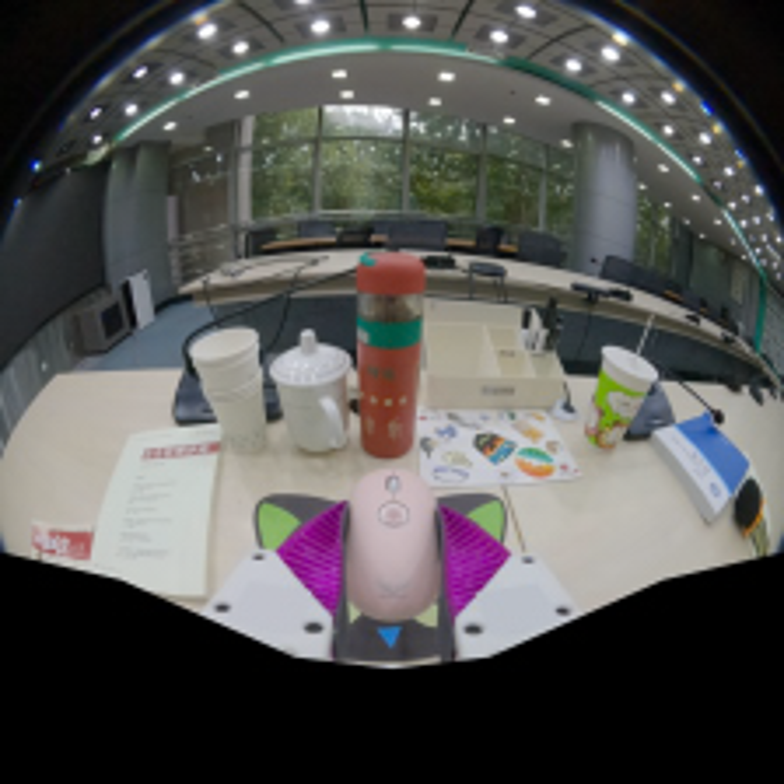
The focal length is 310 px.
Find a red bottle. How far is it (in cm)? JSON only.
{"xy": [390, 288], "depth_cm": 25.7}
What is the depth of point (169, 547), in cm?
20.7
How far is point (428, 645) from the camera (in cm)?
17.2
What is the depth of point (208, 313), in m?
3.12
